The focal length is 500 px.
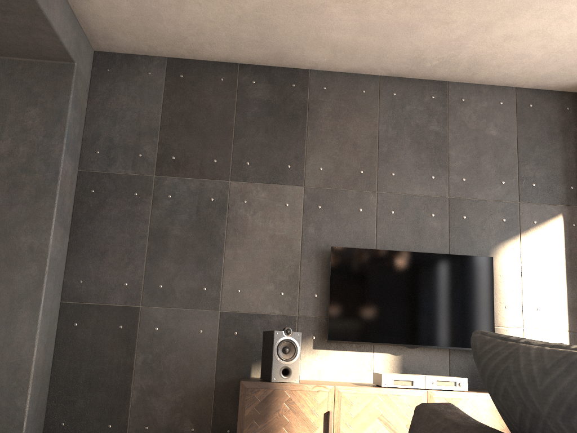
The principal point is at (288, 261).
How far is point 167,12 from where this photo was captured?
3.51 metres

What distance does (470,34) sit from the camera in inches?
141

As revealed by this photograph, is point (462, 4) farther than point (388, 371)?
No

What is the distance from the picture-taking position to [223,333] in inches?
145

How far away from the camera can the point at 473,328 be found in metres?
3.74

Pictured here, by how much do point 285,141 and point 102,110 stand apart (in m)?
1.47

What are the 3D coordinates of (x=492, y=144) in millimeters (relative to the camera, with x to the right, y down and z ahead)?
(1681, -970, 4108)

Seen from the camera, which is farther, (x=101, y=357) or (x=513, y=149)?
(x=513, y=149)

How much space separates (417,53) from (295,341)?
2395 mm

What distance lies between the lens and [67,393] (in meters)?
3.55

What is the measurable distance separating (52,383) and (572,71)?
182 inches

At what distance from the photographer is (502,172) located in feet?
13.4

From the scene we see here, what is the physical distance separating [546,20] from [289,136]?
1.95 m

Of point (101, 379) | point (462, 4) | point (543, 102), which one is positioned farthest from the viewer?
point (543, 102)

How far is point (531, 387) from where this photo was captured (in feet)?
1.50

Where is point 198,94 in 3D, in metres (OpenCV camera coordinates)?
(-0.73, -1.35, 4.01)

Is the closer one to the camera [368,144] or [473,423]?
[473,423]

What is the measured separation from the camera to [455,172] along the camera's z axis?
13.3 feet

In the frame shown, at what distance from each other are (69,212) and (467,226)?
10.1 feet

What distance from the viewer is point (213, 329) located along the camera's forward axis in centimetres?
370

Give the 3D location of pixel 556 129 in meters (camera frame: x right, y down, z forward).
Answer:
(2.25, -1.11, 4.17)

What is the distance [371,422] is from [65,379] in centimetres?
217

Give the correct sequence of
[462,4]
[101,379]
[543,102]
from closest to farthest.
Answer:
[462,4]
[101,379]
[543,102]
